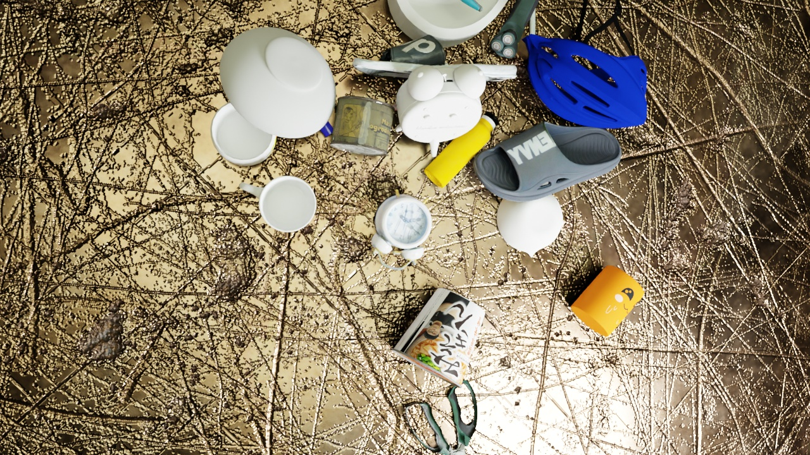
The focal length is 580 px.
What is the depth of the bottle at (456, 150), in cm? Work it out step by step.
Edges: (494, 116), (431, 181)
Physical size ~ 14.9 cm
Apparent size = sqrt((494 - 431)**2 + (181 - 116)**2) = 91 px
Depth = focal length * physical size / apparent size = 580 * 14.9 / 91 = 95.0 cm
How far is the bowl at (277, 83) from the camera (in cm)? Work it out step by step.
Edges: (220, 83), (335, 83)
Physical size ~ 16.5 cm
Apparent size = 335 - 220 = 115 px
Depth = focal length * physical size / apparent size = 580 * 16.5 / 115 = 83.2 cm
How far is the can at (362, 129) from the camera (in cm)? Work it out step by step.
Edges: (334, 117), (392, 127)
Physical size ~ 9.0 cm
Apparent size = sqrt((392 - 334)**2 + (127 - 117)**2) = 59 px
Depth = focal length * physical size / apparent size = 580 * 9.0 / 59 = 88.5 cm
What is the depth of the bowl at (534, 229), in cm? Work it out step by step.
Edges: (496, 222), (563, 222)
Physical size ~ 11.3 cm
Apparent size = 563 - 496 = 67 px
Depth = focal length * physical size / apparent size = 580 * 11.3 / 67 = 97.8 cm
